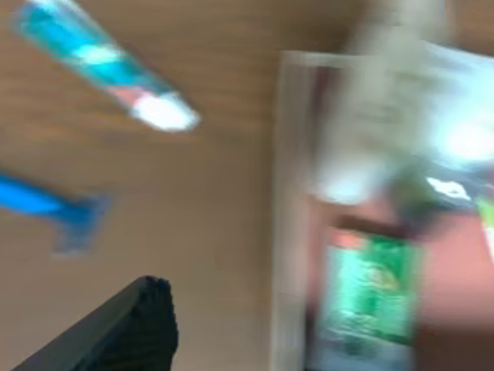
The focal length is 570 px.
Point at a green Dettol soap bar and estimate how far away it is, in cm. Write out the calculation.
Location: (371, 267)
Endpoints: (321, 305), (413, 318)
Size in the image = √((413 - 321)² + (318 - 305)²) = 93 px
Actual size ≈ 5.6 cm
Depth = focal length × actual size / size in the image = 570 × 5.6 / 93 = 34.3 cm
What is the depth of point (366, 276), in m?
0.344
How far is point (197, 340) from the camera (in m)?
0.346
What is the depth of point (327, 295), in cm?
36.3
